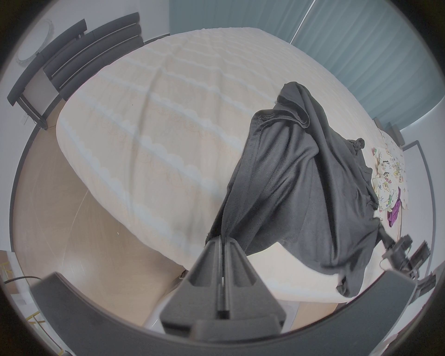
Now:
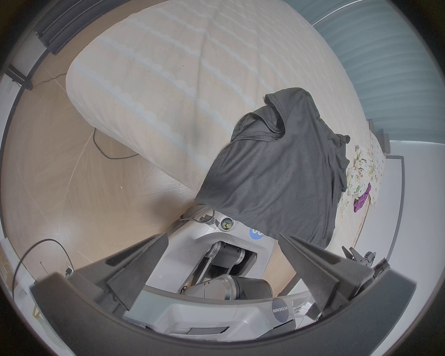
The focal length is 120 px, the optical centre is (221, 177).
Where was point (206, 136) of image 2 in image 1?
[146, 178]
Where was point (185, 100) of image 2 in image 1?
[128, 139]
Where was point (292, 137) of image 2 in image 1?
[283, 157]
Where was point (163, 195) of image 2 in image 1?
hidden
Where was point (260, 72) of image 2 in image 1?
[224, 90]
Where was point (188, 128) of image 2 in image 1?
[127, 171]
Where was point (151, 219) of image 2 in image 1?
[148, 269]
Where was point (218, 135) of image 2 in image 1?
[162, 175]
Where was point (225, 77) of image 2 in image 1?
[176, 104]
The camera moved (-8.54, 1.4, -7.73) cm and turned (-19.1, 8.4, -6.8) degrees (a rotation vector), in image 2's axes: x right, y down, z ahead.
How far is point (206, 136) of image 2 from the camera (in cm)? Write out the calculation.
In image 1: (146, 178)
Lens distortion: too large to triangulate
Depth ≈ 19.1 cm
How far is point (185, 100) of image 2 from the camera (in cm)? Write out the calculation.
In image 1: (128, 139)
Lens distortion: too large to triangulate
Depth ≈ 17.2 cm
